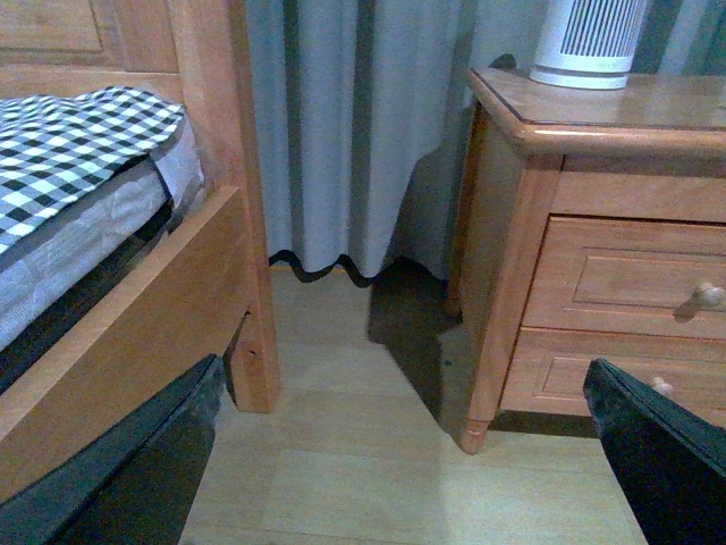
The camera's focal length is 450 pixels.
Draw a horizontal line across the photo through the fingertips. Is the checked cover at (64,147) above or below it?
Above

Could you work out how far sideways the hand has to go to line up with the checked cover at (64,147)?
22.2cm left

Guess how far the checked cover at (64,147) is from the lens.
Roughly 32.0cm

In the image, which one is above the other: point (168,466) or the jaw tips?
The jaw tips

